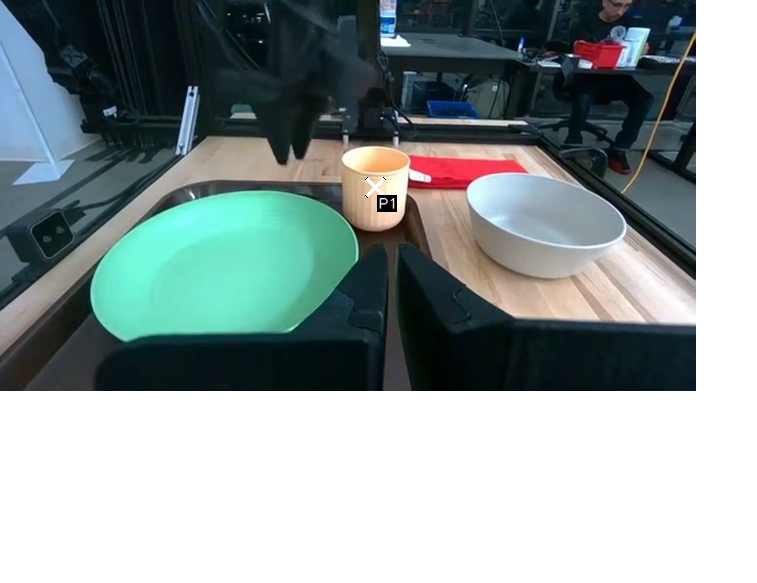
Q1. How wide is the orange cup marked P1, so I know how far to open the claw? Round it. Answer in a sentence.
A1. It's about 0.08m across.

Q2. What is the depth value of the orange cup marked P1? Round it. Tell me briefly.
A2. Depth: 0.42m.

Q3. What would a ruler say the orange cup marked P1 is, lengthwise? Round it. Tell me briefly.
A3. Roughly 0.12m at its longest.

